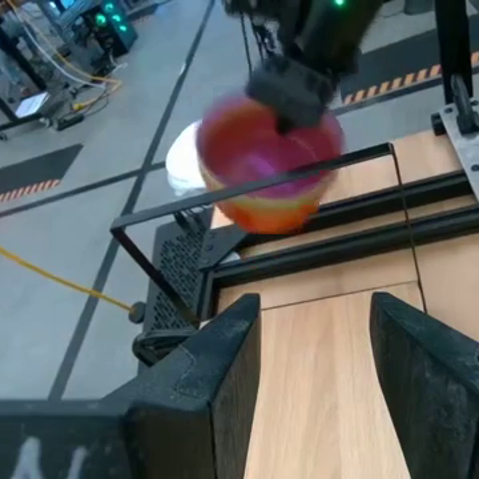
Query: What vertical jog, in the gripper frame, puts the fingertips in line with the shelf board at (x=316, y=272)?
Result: down by 12.4 cm
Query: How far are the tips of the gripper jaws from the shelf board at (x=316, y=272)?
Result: about 33.6 cm
